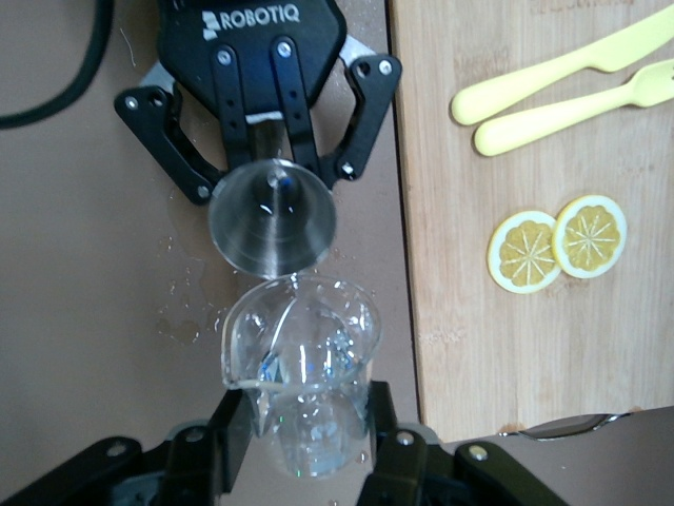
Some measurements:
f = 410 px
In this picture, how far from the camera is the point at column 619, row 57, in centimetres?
Depth: 25.5 cm.
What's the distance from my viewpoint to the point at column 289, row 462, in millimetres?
The depth is 145 mm.
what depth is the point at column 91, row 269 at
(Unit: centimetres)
It's about 28.3 cm away.
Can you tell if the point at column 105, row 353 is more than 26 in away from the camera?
No.
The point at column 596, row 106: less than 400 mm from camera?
Yes.
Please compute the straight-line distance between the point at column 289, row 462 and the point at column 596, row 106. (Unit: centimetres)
Estimated: 27.1 cm.
